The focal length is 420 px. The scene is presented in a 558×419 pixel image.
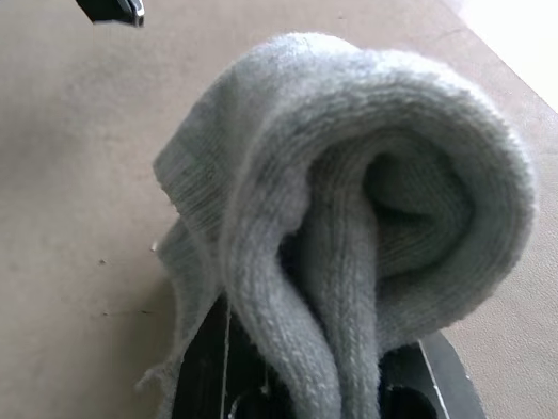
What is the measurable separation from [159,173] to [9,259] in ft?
0.222

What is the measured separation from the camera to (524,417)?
0.312 ft

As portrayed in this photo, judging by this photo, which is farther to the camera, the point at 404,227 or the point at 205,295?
the point at 205,295

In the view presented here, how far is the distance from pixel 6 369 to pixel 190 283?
0.057 meters

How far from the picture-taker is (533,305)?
11.2 cm

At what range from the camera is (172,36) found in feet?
0.664

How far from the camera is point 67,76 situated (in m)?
0.200

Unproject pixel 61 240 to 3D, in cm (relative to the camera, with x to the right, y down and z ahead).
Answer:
(-7.2, 1.0, 13.5)

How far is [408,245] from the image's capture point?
0.062 metres

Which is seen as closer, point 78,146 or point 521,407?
point 521,407

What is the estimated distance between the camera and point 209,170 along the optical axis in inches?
3.75

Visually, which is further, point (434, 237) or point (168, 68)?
point (168, 68)

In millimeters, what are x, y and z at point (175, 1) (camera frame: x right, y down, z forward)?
(-56, -113, 225)

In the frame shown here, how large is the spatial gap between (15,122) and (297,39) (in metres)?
0.159

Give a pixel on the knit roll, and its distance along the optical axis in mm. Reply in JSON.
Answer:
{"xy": [361, 193], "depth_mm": 59}

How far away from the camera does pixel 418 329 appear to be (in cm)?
6.1

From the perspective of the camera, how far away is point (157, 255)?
0.117 metres

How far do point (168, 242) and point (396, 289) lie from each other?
0.230 ft
